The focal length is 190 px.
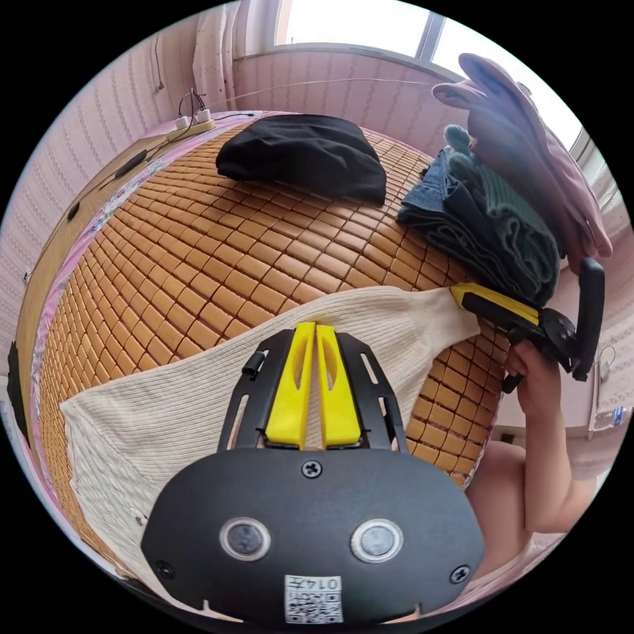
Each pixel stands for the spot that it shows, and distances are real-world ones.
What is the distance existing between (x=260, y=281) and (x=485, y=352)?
13.51 inches

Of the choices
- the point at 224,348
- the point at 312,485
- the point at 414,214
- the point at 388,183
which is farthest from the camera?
the point at 388,183

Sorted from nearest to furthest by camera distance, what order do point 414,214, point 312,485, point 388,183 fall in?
point 312,485 < point 414,214 < point 388,183

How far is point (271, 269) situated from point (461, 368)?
28.7cm

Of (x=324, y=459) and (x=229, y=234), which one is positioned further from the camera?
(x=229, y=234)

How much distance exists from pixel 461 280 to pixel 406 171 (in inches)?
12.69

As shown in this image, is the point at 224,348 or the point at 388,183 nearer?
the point at 224,348

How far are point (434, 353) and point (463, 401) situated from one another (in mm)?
85

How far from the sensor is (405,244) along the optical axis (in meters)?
0.256

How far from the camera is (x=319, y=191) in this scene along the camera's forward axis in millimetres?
271

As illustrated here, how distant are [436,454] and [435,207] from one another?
34.0cm

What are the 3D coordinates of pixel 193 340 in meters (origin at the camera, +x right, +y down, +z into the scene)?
(-0.149, 0.020, 0.188)

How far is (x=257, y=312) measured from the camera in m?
0.205

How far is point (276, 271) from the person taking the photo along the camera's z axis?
8.75 inches

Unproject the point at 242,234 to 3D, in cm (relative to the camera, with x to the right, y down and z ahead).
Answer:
(-11.2, -12.8, 23.6)

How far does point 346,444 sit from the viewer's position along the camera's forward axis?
0.061 meters

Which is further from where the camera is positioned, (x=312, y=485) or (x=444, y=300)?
(x=444, y=300)

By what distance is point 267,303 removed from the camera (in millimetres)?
209

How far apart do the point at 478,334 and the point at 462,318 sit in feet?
0.136

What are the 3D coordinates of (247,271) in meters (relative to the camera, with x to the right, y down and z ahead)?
(-0.092, -0.065, 0.219)

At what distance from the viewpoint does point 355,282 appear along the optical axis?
22.7 cm

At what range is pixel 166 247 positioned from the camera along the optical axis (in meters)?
0.220

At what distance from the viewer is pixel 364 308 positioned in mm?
199
